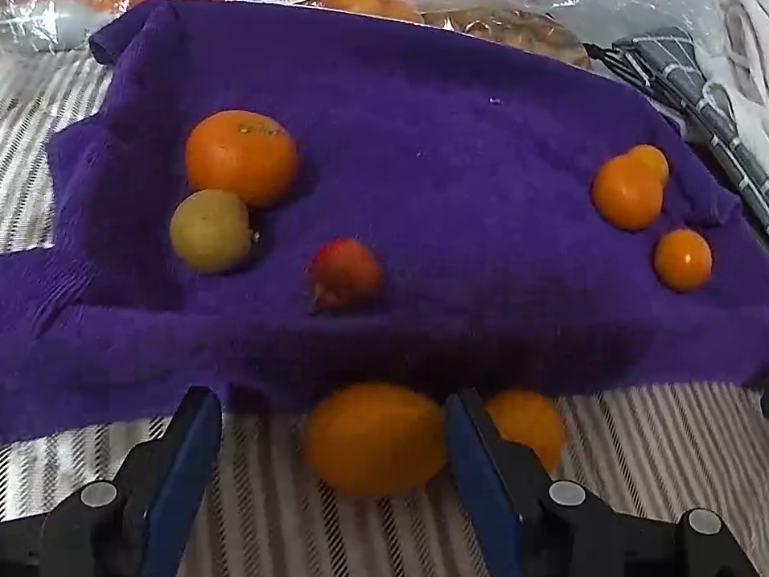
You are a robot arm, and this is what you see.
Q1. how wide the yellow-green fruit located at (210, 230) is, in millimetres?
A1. Approximately 26 mm.

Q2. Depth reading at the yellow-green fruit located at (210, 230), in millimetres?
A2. I'd estimate 148 mm.

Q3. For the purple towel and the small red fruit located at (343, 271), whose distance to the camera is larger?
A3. My answer is the purple towel.

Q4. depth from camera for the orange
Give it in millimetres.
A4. I'd estimate 117 mm.

